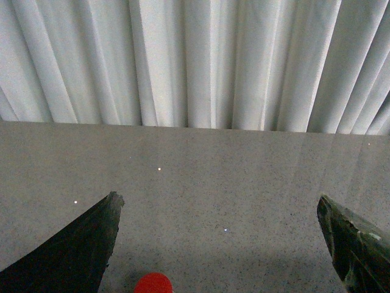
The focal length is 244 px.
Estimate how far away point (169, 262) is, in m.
0.34
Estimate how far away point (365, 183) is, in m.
0.49
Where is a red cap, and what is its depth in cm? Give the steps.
Location: (153, 284)
Edge pixels: (137, 282), (170, 282)
Apparent size = 170 - 137 = 33 px
True size ~ 3.4 cm
Depth = focal length * true size / apparent size = 244 * 3.4 / 33 = 25.1 cm
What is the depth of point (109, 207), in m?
0.09
